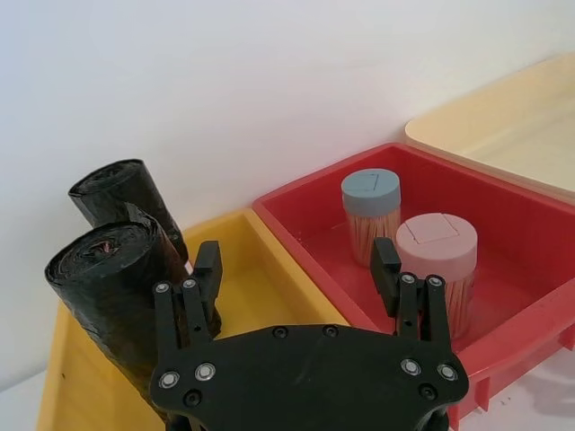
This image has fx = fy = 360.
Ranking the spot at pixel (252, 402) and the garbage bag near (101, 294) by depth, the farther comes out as the garbage bag near (101, 294).
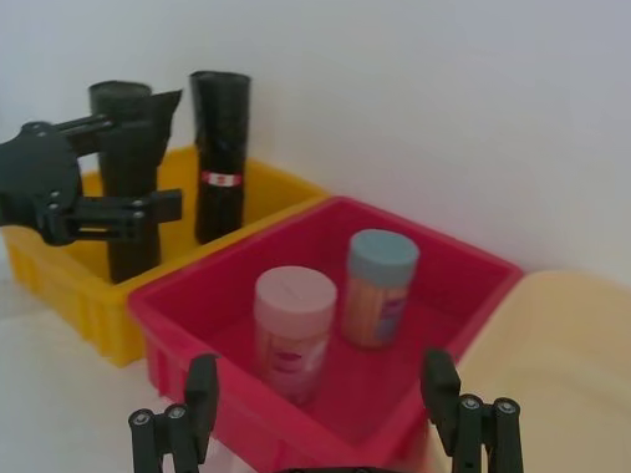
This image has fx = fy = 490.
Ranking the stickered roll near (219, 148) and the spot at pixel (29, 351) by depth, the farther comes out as the stickered roll near (219, 148).
